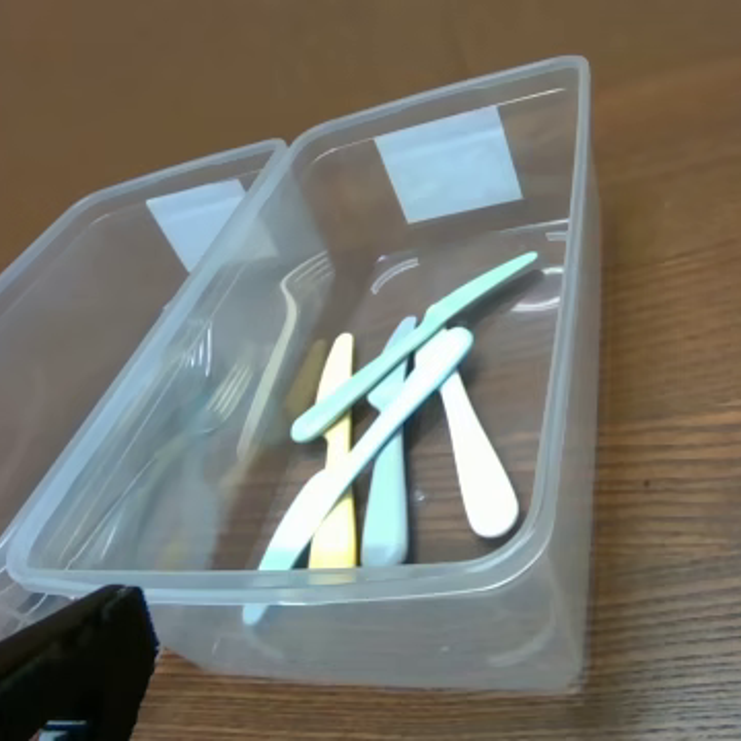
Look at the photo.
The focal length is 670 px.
Along the camera's depth axis, the translucent white plastic utensil located at (492, 507) relative to the white label located at (447, 157) is closer.
In this photo, the way the translucent white plastic utensil located at (492, 507) must go, left or right, to reach the mint-green plastic knife located at (318, 418) is left.
The white label located at (447, 157) is the target; the vertical direction the mint-green plastic knife located at (318, 418) needs to travel in the image is up.
The yellow plastic knife located at (336, 534), as compared with the translucent white plastic utensil located at (492, 507), is found further to the left in the image.
the on-screen vertical direction for getting the yellow plastic knife located at (336, 534) to the mint-green plastic knife located at (318, 418) is up
